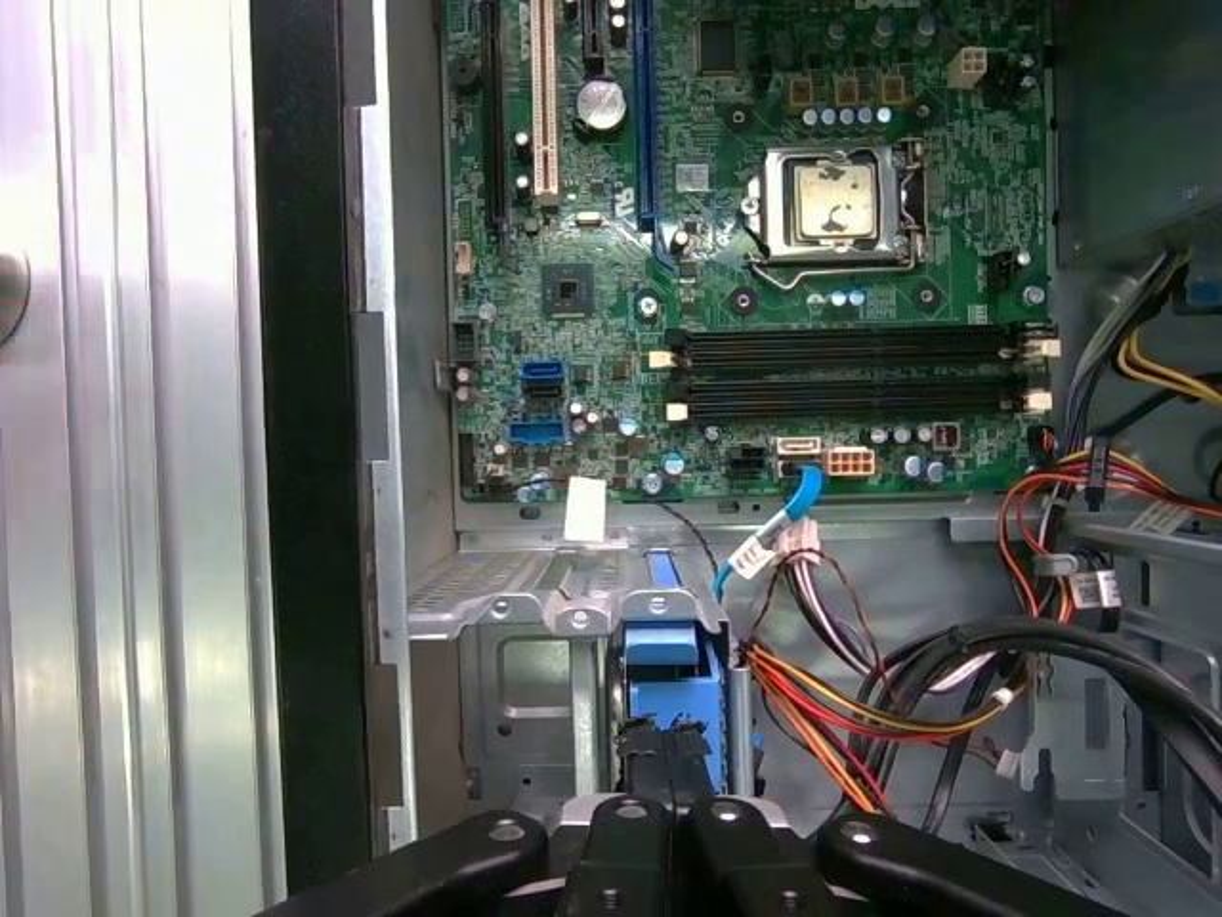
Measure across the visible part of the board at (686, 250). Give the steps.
Real size ≈ 24.4 cm
Edge pixels: (457, 250), (1047, 250)
Apparent size = 1047 − 457 = 590 px
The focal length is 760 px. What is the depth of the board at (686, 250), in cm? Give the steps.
Depth = focal length × real size / apparent size = 760 × 24.4 / 590 = 31.4 cm
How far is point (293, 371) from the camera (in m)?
0.158
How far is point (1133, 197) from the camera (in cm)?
27.0
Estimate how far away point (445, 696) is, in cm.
30.3
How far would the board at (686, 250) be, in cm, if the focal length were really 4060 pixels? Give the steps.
Depth = focal length × real size / apparent size = 4060 × 24.4 / 590 = 167.9 cm
